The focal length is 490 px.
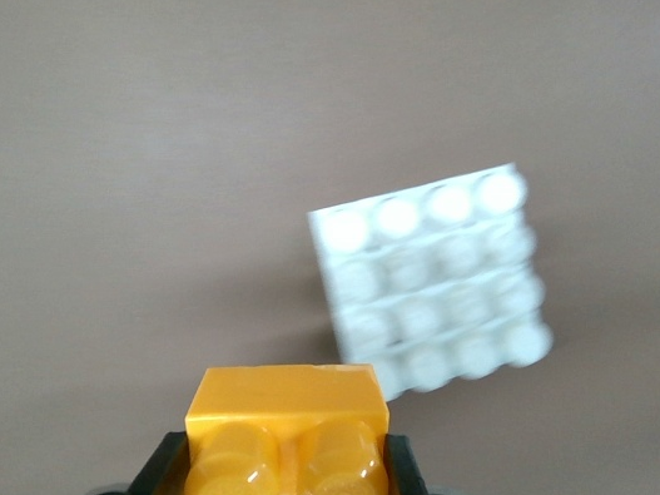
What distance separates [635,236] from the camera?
32.9cm

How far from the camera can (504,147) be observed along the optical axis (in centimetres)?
31.4

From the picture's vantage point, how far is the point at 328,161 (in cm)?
30.3

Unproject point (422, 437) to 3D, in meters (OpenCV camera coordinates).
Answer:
(0.064, 0.131, 0.328)

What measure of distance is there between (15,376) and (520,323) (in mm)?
319

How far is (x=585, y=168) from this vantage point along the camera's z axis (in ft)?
1.05

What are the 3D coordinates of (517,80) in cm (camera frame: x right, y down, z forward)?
(11.7, -10.4, 31.1)

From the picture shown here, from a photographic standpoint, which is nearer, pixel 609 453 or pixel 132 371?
pixel 132 371

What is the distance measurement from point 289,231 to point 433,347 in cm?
11.7

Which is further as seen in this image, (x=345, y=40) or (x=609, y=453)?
(x=609, y=453)

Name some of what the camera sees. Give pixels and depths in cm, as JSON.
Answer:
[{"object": "yellow block", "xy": [288, 451], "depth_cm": 14.4}]

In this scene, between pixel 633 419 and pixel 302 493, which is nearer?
pixel 302 493

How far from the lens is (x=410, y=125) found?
1.006 ft

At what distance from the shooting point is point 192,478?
130 millimetres

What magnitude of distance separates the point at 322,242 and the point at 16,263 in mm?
187

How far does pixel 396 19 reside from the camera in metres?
0.30

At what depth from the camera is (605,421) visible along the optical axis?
0.34 m

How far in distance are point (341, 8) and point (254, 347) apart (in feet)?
0.70
